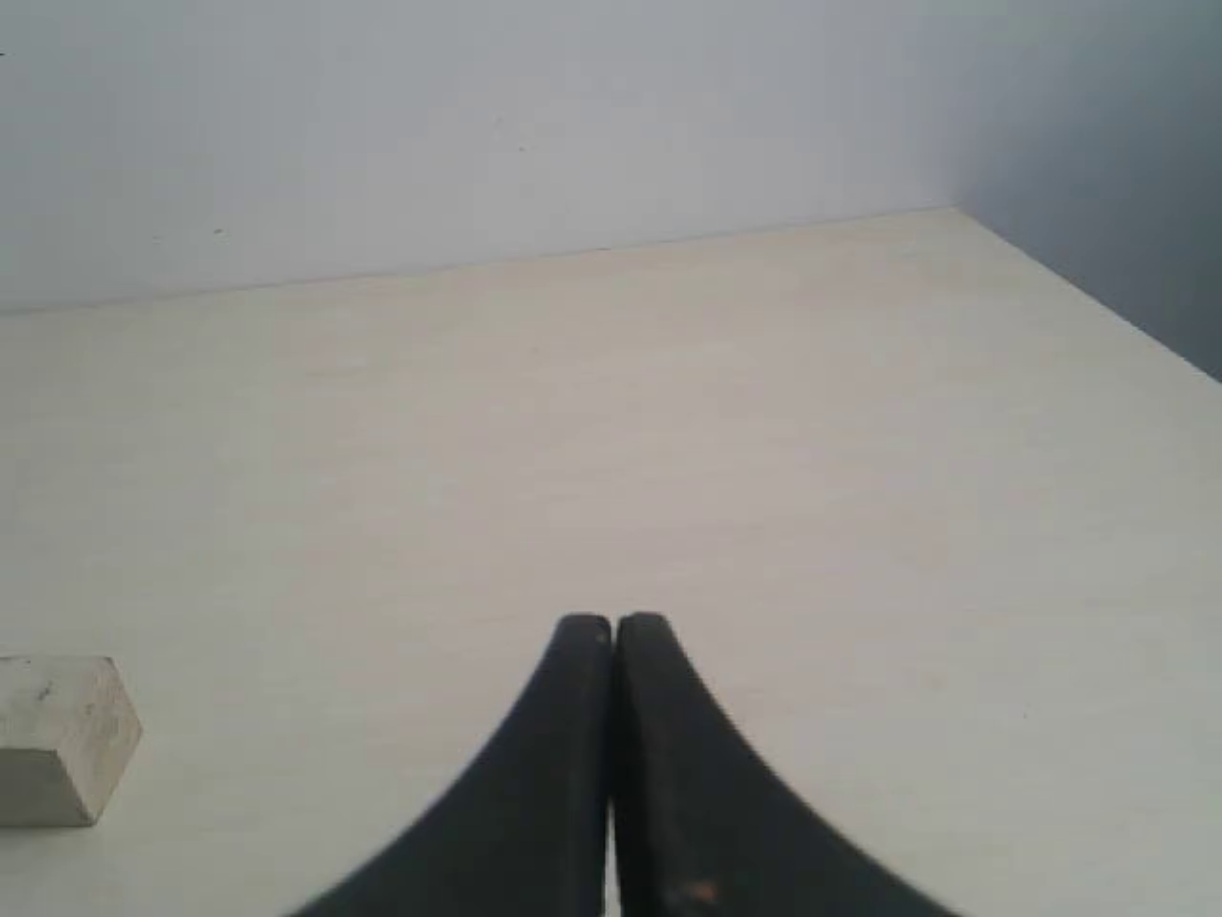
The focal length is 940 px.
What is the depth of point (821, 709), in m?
0.334
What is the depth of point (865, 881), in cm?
6.5
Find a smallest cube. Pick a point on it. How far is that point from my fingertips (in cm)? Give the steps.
Where the fingertips would meet: pixel (604, 670), depth ≈ 12.0 cm
Smallest cube: pixel (62, 738), depth ≈ 29.3 cm
Ahead = object depth - fingertip depth = 29.3 - 12.0 = 17.3 cm
Right of the fingertips ≈ -16.8 cm
Down from the fingertips ≈ 6.6 cm
Total distance = √(ahead² + right² + down²) = √(17.3² + (-16.8)² + 6.6²) = 25.0 cm
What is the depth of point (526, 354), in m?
0.556
